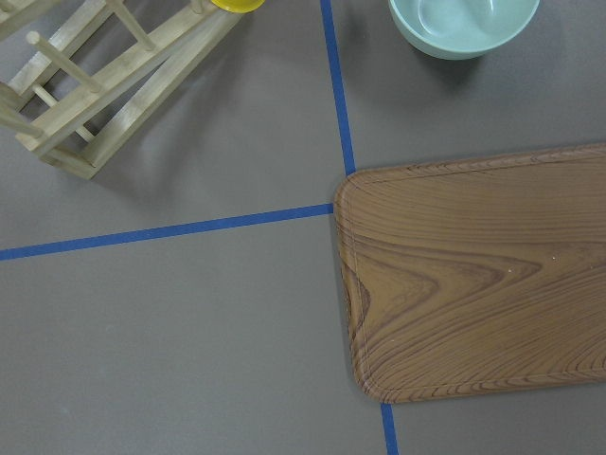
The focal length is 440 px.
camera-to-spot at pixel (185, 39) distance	38.9 cm
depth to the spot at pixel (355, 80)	43.5 cm
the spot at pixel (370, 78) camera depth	43.5 cm
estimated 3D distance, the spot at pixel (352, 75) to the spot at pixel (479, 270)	22.4 cm
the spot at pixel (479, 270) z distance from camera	40.7 cm
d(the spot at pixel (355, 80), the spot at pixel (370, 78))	1.5 cm
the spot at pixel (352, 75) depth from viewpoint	43.6 cm
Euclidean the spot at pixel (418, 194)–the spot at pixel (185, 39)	25.3 cm
